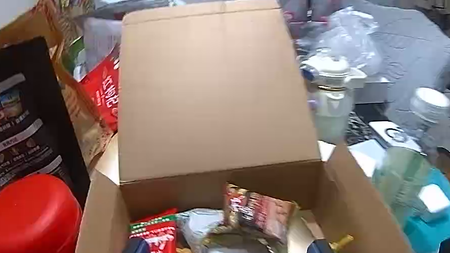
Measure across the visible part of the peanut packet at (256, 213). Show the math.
True size ≈ 6.5 cm
Opposite edges: (224, 204), (288, 223)
Apparent size = sqrt((288 - 224)^2 + (223 - 204)^2) = 67 px
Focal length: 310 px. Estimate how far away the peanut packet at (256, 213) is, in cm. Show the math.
Distance from the camera = focal length * true size / apparent size = 310 * 6.5 / 67 = 30.1 cm
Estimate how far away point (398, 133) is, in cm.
45.8
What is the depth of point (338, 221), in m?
0.315
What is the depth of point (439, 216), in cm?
36.0
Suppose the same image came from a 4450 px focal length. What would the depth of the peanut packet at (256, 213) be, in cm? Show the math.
Distance from the camera = focal length * true size / apparent size = 4450 * 6.5 / 67 = 431.7 cm
